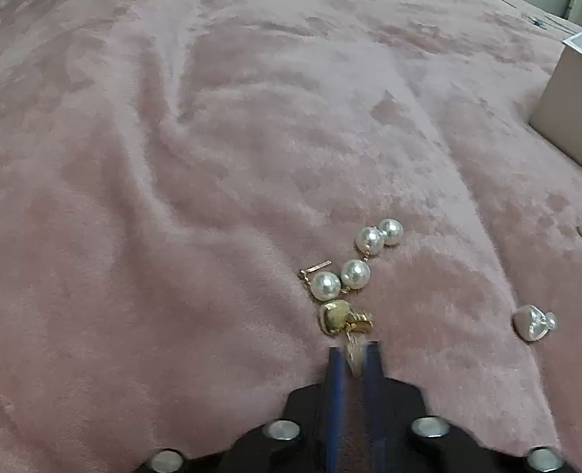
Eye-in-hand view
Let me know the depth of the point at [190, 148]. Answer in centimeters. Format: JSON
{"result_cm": 18.6}

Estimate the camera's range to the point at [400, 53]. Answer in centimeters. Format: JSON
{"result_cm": 31.9}

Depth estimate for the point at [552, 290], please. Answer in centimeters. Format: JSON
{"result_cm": 17.1}

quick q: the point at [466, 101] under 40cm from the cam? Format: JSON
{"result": true}

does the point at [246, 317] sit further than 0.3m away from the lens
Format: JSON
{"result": false}

